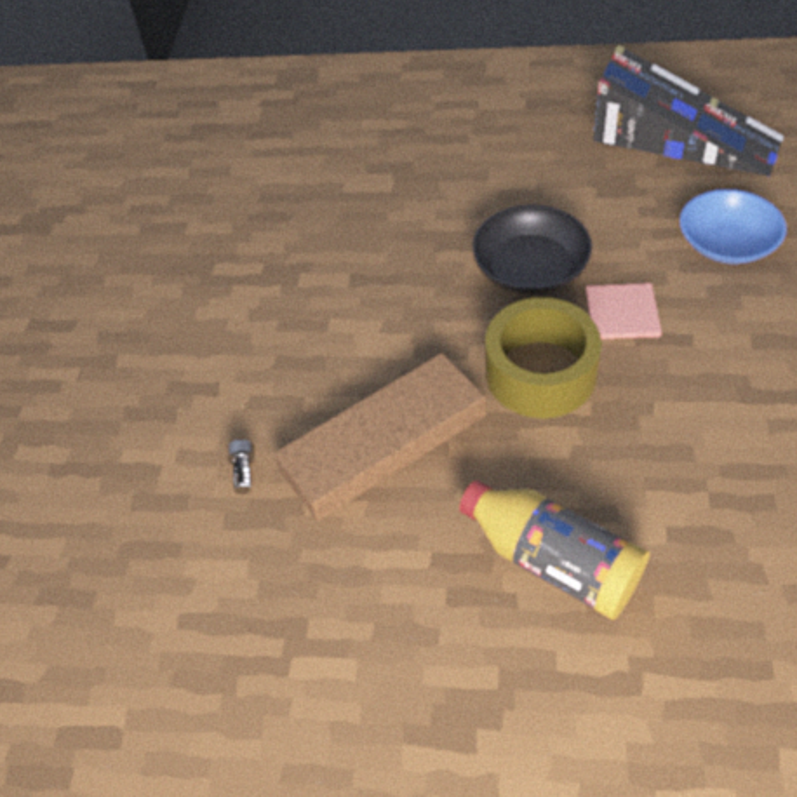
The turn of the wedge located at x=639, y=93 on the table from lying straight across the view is 24°.
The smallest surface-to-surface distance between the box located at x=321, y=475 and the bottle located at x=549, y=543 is 6.7 centimeters.
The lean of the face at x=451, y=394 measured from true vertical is 90°.
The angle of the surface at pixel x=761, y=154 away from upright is 68°.
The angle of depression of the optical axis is 53°.
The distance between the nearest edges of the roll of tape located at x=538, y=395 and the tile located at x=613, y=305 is 1.5 centimeters.
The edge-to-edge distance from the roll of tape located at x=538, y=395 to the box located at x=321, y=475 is 1.9 centimeters.
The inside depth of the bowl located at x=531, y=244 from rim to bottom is 2.4 centimeters.
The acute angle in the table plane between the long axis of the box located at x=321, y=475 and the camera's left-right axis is 35°.
